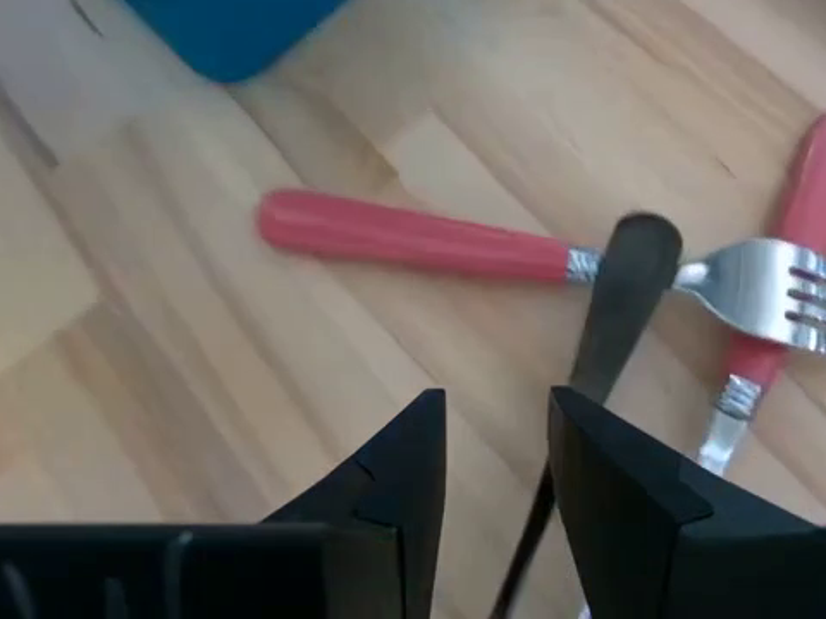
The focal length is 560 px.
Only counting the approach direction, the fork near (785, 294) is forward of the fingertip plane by 40 millimetres.
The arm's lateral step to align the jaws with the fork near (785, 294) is 76 millimetres right.
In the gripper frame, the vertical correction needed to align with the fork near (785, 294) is 10 millimetres up.
